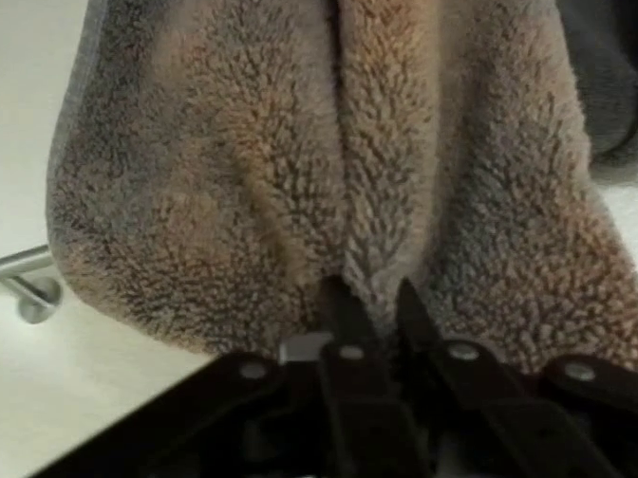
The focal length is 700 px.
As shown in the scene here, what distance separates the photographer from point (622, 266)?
0.166 m

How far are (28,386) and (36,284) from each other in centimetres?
10.3

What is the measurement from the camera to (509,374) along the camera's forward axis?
0.408ft

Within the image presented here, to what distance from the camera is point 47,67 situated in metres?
0.965

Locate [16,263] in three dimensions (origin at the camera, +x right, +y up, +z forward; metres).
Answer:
(-0.299, -0.024, 0.663)

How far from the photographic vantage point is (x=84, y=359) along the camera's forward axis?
0.636m

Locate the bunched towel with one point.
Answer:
(256,133)

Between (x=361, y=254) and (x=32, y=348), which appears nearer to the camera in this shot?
(x=361, y=254)

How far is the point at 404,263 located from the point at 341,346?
37 millimetres

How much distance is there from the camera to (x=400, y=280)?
16.0 centimetres

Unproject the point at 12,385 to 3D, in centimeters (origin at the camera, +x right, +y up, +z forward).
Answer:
(-29.5, -14.2, 64.5)

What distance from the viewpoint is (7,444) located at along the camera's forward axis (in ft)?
2.016

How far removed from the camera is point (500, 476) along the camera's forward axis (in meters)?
0.099

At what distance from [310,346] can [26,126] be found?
870mm

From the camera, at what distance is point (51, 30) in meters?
1.022

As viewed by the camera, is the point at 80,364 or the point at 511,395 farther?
the point at 80,364

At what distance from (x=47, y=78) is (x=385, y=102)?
899 mm
